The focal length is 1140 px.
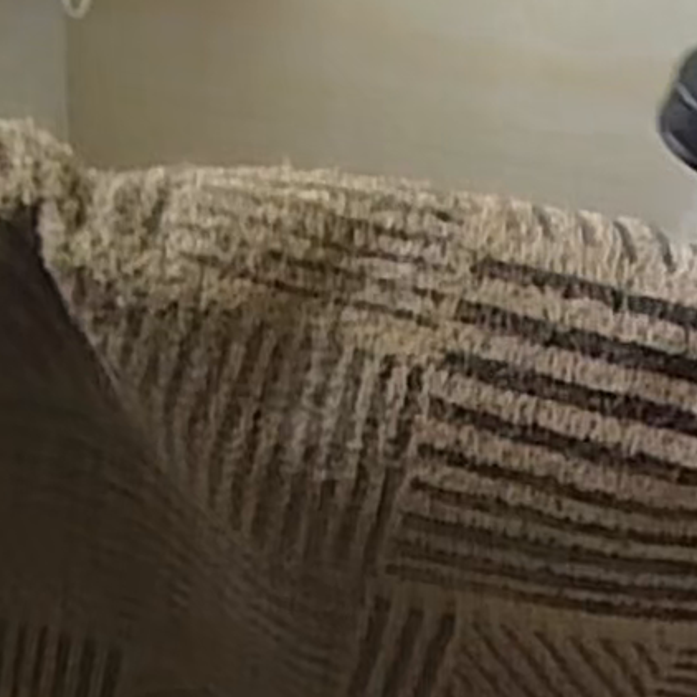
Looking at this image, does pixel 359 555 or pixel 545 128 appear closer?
pixel 359 555

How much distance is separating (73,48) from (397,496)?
62.6 centimetres

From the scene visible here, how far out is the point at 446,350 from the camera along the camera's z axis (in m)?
0.566

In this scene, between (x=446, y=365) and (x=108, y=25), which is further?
(x=108, y=25)

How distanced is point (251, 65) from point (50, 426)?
19.38 inches

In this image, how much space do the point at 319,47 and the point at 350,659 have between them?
0.596 meters

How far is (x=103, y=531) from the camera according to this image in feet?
2.424

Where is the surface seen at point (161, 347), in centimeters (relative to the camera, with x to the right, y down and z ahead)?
(-9.4, 0.0, 57.1)

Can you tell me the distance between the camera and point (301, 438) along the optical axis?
22.86 inches

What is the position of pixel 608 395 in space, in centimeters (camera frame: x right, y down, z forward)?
(12.5, 2.2, 55.7)

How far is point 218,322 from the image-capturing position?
57.0cm

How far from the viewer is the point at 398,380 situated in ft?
1.872

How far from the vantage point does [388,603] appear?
2.076 feet

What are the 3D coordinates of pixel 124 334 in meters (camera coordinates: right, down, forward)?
(-0.112, -0.007, 0.571)

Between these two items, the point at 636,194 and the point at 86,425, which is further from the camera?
the point at 636,194

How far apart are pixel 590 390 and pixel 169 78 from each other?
25.09 inches

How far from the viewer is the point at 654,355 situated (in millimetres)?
555

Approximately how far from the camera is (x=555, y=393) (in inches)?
21.99

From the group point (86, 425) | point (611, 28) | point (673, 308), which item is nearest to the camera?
point (673, 308)

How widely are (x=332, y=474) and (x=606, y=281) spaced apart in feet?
0.545

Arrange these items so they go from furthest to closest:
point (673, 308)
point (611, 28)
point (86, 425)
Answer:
point (611, 28) → point (86, 425) → point (673, 308)

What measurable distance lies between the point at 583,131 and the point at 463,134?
0.376 feet

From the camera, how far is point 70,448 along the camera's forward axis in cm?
69.6
